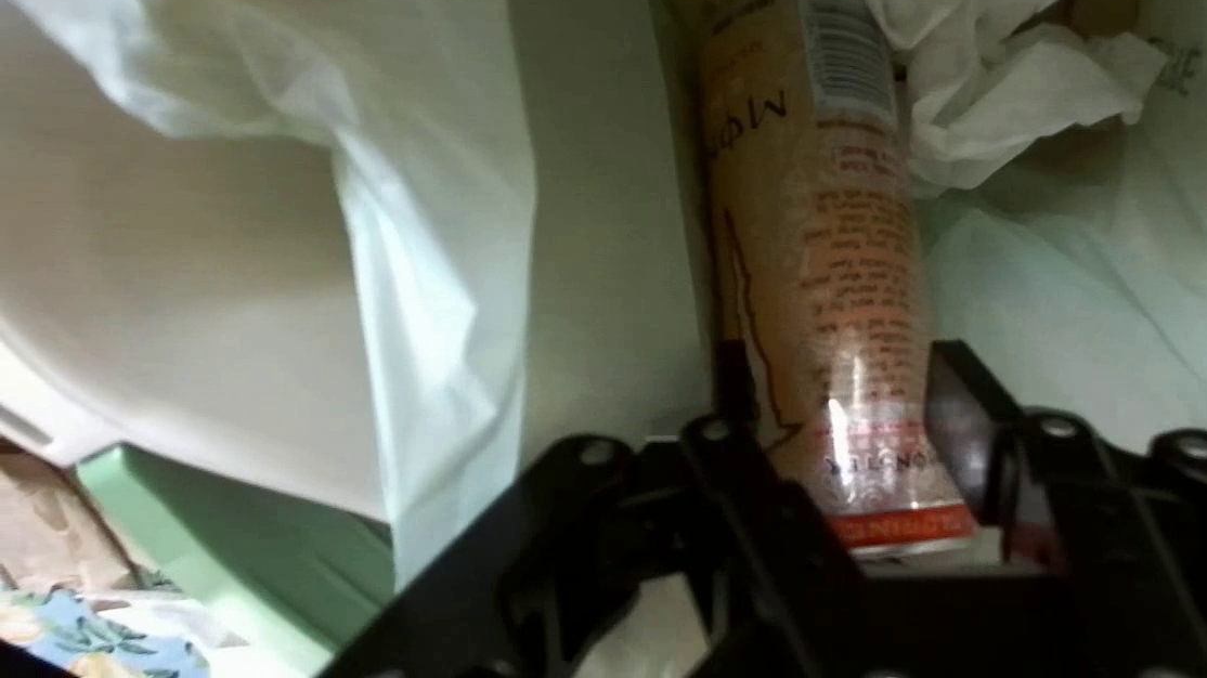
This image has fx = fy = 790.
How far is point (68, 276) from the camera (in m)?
0.090
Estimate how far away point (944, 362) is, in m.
0.155
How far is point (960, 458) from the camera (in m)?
0.148
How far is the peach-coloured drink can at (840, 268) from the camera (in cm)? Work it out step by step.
Real span ≈ 4.1 cm
Edge pixels: (716, 291), (920, 255)
Apparent span = √((920 − 716)² + (291 − 255)²) = 207 px
Distance from the camera = focal length × real span ÷ apparent span = 790 × 4.1 ÷ 207 = 15.6 cm
